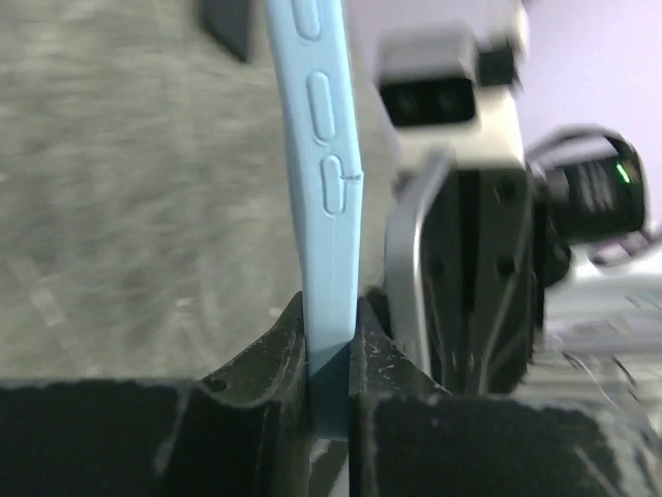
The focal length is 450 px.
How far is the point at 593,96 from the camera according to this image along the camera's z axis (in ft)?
2.100

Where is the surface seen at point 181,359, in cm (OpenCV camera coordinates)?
(-10.9, 8.1, 33.1)

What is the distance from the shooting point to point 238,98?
0.433m

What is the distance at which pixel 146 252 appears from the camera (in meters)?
0.321

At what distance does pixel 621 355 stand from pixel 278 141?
2.262ft

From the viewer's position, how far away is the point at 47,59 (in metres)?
0.284

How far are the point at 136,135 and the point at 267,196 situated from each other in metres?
0.145

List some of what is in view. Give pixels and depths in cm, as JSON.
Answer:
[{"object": "pale blue case", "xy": [327, 136], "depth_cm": 8.7}]

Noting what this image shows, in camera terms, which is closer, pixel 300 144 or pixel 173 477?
pixel 173 477

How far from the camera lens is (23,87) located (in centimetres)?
26.9

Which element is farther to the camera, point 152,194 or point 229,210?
point 229,210

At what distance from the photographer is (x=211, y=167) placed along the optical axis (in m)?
0.388

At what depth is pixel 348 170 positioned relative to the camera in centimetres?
9.0

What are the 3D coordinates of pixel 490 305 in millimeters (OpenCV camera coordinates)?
(65, 23, 177)

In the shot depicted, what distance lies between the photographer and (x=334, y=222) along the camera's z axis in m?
0.094

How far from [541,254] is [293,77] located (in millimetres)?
173

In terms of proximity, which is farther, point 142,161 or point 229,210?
point 229,210

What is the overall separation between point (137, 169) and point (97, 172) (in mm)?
30
